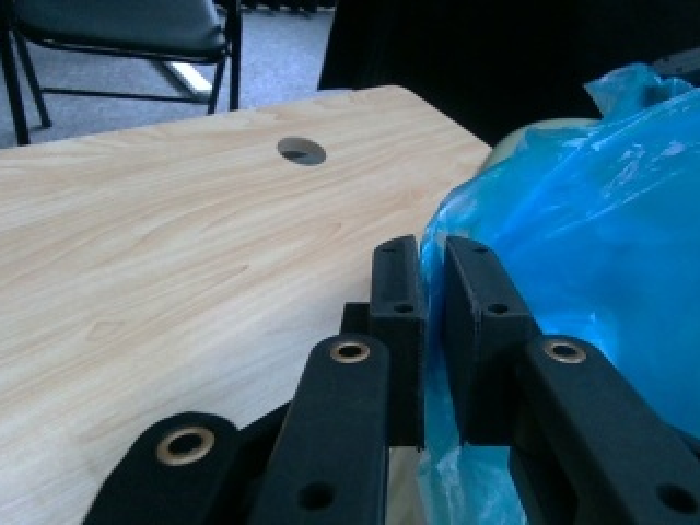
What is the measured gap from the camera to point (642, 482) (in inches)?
1.85

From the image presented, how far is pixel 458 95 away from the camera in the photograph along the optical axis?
4.766 ft

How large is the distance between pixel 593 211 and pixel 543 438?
0.078 meters

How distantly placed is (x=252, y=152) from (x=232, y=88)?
720mm

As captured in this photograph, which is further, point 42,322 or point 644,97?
point 42,322

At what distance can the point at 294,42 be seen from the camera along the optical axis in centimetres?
218.6

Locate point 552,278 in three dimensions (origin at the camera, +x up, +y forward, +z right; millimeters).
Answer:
(-5, 127, 56)

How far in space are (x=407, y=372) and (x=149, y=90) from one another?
1.750m

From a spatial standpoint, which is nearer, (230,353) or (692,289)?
(692,289)

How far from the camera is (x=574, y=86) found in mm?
1203

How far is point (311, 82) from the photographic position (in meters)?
1.948

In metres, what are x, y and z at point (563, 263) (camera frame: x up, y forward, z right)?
(0.000, 0.125, 0.058)

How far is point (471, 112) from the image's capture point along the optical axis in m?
1.444

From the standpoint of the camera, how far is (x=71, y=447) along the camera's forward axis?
0.244 metres

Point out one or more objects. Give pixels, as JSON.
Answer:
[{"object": "blue film", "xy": [663, 239]}]

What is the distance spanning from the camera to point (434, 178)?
0.512 m

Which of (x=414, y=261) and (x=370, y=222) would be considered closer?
(x=414, y=261)

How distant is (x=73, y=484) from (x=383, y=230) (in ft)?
0.938
